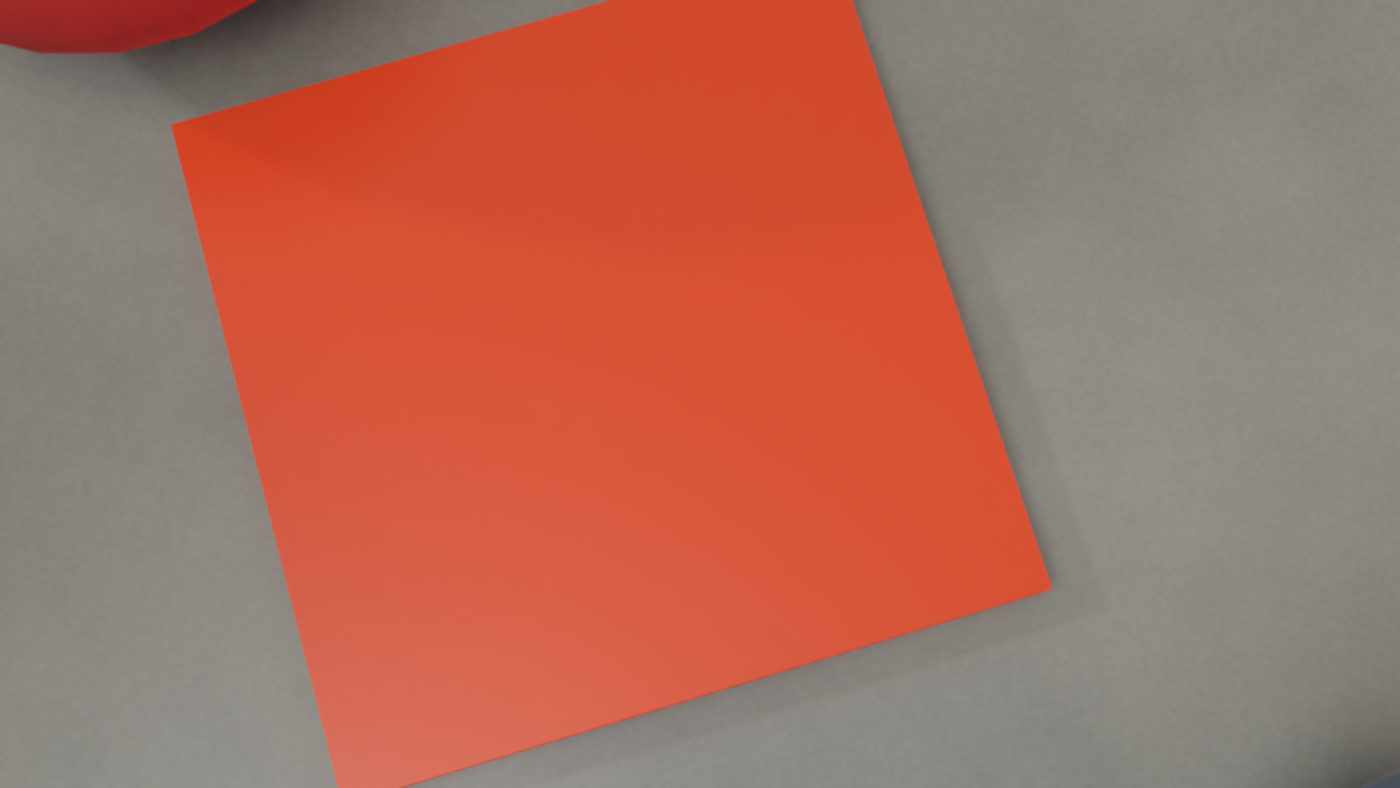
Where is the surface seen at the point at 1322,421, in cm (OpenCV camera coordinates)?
(7.7, 0.3, 21.2)

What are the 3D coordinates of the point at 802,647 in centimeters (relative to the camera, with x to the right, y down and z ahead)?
(1.2, 3.0, 20.2)

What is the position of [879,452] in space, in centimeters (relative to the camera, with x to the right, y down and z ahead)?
(2.2, 0.7, 20.7)

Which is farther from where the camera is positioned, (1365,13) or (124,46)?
(1365,13)

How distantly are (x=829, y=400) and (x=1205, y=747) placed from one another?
6.1 centimetres

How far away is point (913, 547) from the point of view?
0.204 meters

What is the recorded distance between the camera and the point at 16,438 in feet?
0.697

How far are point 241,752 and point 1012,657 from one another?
93 mm

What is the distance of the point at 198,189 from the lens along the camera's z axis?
0.701 feet

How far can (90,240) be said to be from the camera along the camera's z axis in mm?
217

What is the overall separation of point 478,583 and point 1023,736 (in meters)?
0.067

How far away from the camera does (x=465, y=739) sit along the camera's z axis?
0.657 ft

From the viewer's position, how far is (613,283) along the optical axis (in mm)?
211

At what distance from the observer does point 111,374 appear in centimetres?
21.4

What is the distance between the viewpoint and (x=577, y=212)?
21.3 cm

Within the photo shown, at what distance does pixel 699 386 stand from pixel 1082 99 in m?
0.063

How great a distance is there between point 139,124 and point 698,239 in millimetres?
74

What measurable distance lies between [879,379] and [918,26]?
1.90 inches

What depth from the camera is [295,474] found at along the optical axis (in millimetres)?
207
